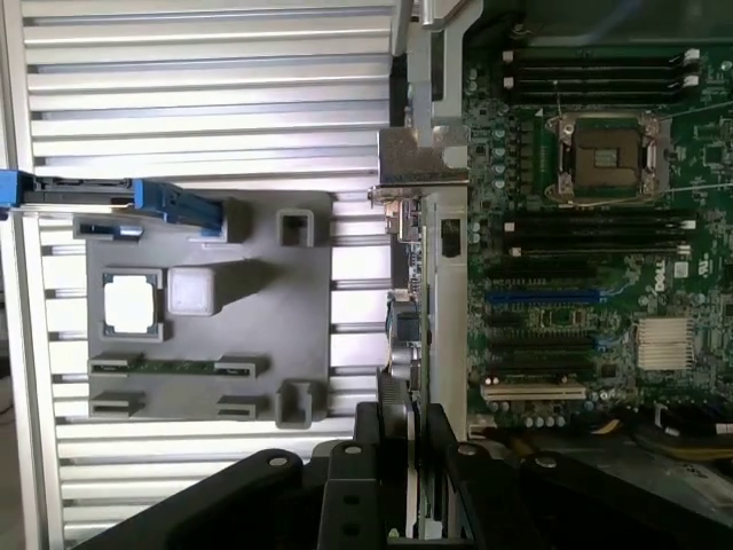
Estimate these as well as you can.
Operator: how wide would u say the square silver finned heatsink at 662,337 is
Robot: 0.047 m
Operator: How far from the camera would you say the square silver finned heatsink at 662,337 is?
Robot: 0.377 m
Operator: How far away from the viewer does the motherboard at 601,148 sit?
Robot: 0.373 m
